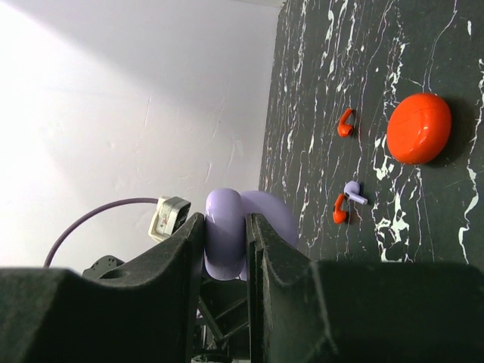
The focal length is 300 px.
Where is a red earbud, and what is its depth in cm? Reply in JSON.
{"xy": [345, 130], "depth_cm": 31.9}
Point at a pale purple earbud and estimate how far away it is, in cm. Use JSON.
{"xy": [352, 188], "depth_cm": 29.3}
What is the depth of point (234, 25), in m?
0.807
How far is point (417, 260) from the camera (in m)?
0.207
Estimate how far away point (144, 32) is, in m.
0.780
